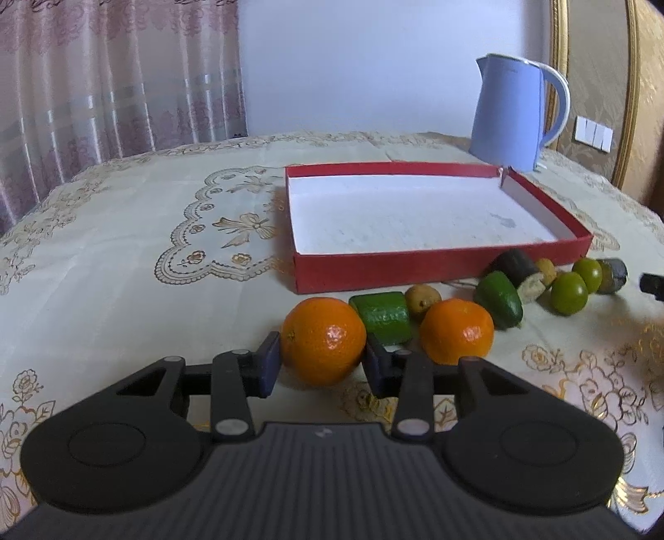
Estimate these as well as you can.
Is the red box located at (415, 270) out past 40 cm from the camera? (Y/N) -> N.
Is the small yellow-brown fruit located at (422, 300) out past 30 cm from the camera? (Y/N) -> N.
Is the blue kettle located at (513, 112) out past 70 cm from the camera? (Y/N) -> N.
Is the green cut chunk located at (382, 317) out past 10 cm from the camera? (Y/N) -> Y.
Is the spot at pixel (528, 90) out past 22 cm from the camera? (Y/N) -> Y.
